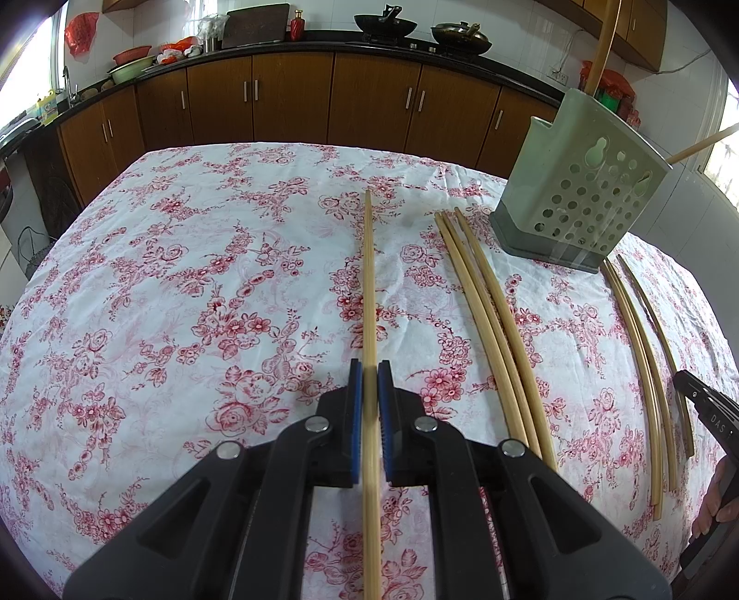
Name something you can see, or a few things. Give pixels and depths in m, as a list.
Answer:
- pale green perforated utensil holder [578, 203]: 0.159 m
- long bamboo chopstick [368, 277]: 0.162 m

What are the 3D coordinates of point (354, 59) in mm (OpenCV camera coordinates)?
(-58, -998, 856)

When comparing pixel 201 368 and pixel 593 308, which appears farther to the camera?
pixel 593 308

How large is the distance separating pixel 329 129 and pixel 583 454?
54.07 inches

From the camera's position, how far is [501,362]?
135 mm

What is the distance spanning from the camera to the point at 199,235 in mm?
171

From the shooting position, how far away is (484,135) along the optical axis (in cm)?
109.1

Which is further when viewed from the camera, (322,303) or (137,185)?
(137,185)

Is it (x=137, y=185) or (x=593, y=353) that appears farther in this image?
(x=137, y=185)

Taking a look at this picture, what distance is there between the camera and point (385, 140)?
1163mm

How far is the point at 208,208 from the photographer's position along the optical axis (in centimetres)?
19.1

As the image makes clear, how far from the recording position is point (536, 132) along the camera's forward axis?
0.491 ft

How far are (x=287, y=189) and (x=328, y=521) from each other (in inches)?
8.91

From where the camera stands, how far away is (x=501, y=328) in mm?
150

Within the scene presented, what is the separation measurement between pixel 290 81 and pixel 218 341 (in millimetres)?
1288

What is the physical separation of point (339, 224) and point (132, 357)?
158mm

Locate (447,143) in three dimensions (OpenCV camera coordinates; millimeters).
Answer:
(372, -742, 1149)

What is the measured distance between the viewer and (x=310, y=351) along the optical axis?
0.13m
